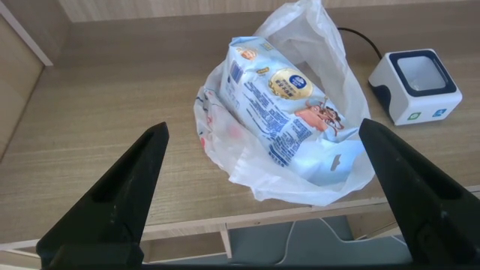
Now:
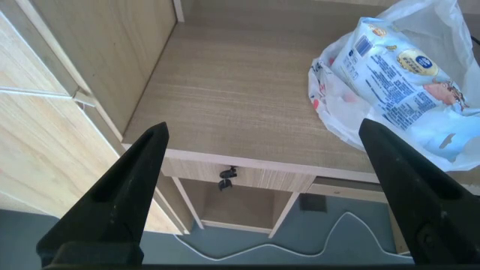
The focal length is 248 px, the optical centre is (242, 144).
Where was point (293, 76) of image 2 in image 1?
[182, 110]
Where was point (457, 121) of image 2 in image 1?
[331, 149]
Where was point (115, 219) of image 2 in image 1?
on the gripper
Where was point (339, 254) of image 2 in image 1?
[300, 255]
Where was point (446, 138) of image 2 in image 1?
[334, 159]
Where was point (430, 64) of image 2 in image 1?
[304, 83]
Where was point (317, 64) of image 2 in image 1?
[203, 93]
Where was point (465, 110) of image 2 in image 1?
[339, 134]
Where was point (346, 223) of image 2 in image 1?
[303, 222]
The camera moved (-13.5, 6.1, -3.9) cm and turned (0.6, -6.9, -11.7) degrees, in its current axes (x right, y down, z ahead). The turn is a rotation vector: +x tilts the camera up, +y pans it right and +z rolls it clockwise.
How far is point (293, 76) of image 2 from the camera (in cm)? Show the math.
In image 1: (182, 110)
Lens distortion: small
Corrected for the turn = (182, 110) rotated by (-0.6, 6.9, 11.7) degrees = (220, 105)
Disparity in x = 220 - 293 = -73 px
Pixels from centre = 220 - 242 = -22 px
Depth = (focal length * move right - pixels from centre * move ahead) / disparity = (248 * (-13.5) - (-22) * (-3.9)) / (-73) = (-3348 - 85.8) / (-73) = -3433.8 / (-73) = 47.0 cm
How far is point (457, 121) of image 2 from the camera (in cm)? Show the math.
In image 1: (331, 149)
Lens distortion: small
Corrected for the turn = (331, 149) rotated by (-0.6, 6.9, 11.7) degrees = (363, 174)
Disparity in x = 363 - 457 = -94 px
Pixels from centre = 363 - 242 = 121 px
Depth = (focal length * move right - pixels from centre * move ahead) / disparity = (248 * (-13.5) - 121 * (-3.9)) / (-94) = (-3348 - (-471.9)) / (-94) = -2876.1 / (-94) = 30.6 cm
